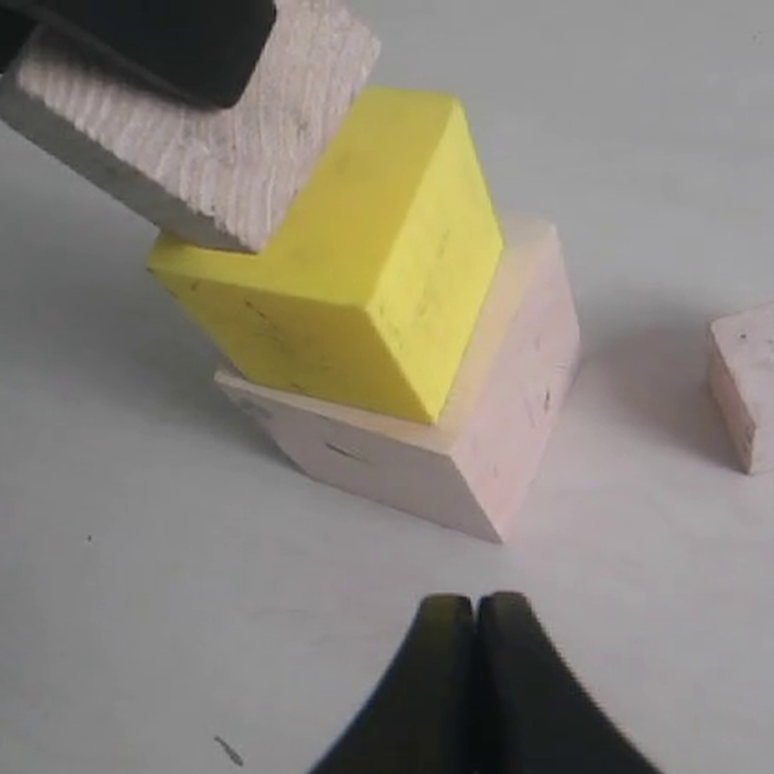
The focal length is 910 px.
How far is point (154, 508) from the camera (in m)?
0.351
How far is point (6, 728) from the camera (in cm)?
32.5
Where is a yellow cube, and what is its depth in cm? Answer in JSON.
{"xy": [352, 313], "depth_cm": 19.8}
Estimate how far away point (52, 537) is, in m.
0.356
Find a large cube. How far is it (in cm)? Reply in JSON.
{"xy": [213, 176], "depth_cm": 17.6}
